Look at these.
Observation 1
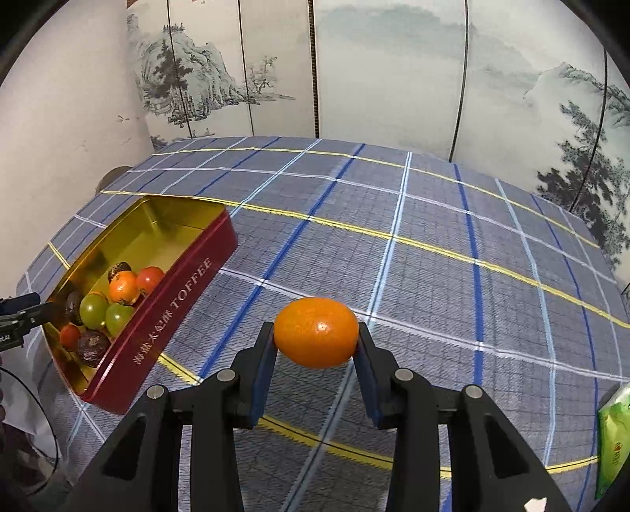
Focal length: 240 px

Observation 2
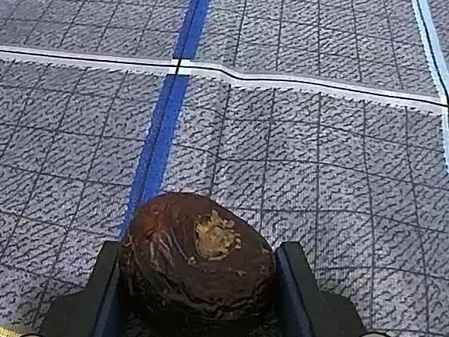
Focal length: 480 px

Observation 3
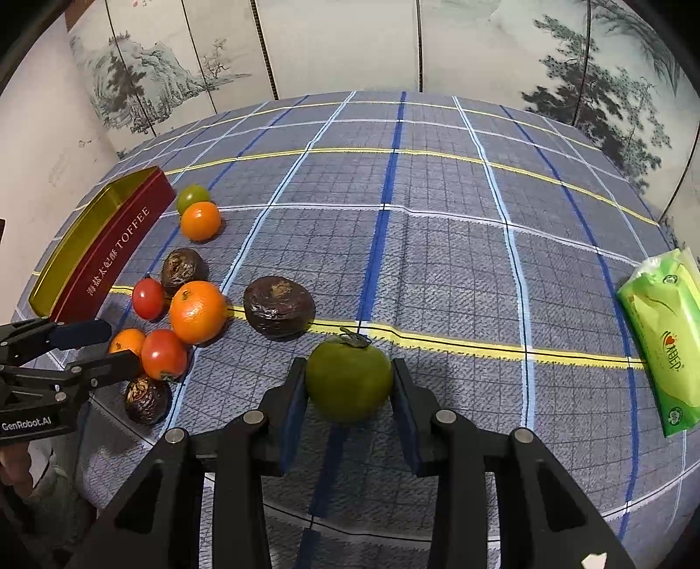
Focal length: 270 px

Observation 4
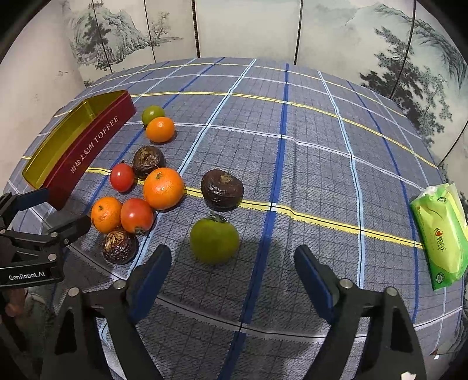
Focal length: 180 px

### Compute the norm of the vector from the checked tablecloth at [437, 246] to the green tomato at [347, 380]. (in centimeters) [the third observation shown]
12.5cm

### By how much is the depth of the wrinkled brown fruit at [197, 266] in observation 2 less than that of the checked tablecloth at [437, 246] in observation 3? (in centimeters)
8.1cm

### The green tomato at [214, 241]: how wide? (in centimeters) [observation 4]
3.8cm

